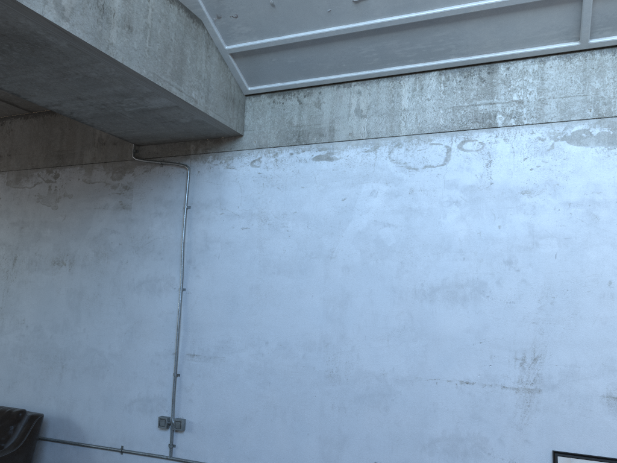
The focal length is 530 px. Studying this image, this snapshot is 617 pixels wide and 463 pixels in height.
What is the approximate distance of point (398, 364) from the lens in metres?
3.72

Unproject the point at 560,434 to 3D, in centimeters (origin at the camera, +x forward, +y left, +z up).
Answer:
(329, -155, -125)

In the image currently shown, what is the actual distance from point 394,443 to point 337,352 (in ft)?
2.37

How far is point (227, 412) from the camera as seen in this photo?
418 centimetres

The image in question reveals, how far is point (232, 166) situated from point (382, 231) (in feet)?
4.64

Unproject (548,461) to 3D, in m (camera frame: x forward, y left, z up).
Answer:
(3.29, -1.48, -1.42)

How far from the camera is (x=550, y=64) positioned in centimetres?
360

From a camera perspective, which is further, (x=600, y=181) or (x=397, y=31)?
(x=397, y=31)

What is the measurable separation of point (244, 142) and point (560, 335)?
9.06 feet

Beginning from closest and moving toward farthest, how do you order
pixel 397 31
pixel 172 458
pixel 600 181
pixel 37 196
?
pixel 600 181
pixel 397 31
pixel 172 458
pixel 37 196

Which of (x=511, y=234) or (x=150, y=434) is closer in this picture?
(x=511, y=234)

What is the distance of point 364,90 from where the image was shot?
4.09 metres

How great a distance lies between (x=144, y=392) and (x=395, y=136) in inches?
116

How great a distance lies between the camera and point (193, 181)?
460 centimetres

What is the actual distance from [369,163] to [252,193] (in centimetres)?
100

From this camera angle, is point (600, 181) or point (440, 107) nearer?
point (600, 181)

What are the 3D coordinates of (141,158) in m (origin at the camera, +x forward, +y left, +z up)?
(4.85, 1.52, 0.66)

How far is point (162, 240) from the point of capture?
464 centimetres

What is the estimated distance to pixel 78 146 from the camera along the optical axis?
5173 millimetres

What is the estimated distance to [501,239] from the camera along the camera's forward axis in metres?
3.57

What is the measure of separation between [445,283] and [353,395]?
1034mm

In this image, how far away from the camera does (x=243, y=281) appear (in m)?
4.28

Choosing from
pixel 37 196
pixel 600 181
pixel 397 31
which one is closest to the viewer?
pixel 600 181
